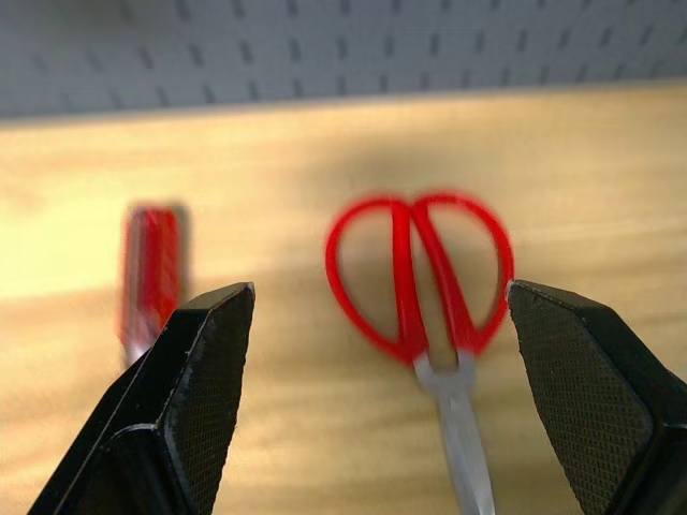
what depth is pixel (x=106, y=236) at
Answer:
Roughly 202 millimetres from the viewpoint.
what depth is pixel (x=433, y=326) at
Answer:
Roughly 190 millimetres from the viewpoint.
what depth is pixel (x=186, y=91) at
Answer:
Roughly 247 millimetres from the viewpoint.
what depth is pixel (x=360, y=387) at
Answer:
Roughly 175 millimetres from the viewpoint.
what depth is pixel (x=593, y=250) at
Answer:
Roughly 207 millimetres from the viewpoint.
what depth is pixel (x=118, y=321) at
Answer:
Roughly 183 millimetres from the viewpoint.
